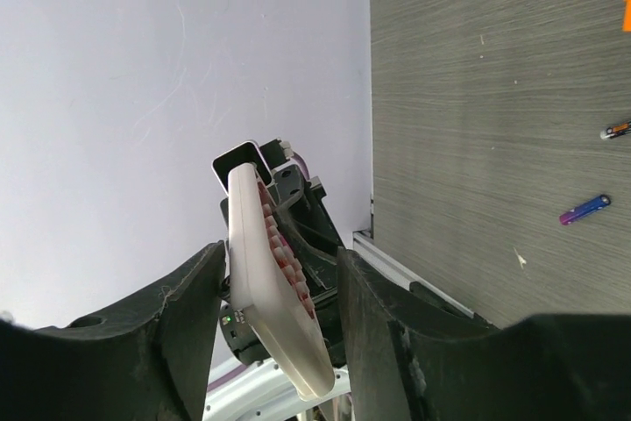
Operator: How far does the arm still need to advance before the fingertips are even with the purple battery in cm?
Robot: 12.8cm
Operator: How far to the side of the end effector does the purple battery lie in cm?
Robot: 26.8cm right
